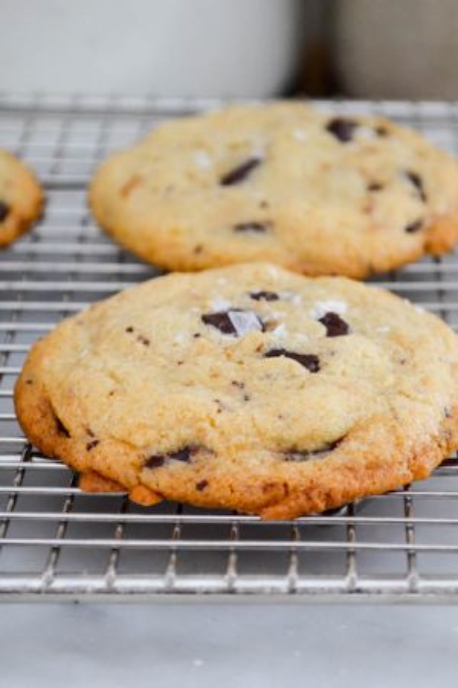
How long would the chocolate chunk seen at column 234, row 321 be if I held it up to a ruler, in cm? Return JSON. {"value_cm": 1.2}
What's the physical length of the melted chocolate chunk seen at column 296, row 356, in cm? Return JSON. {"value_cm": 1.0}
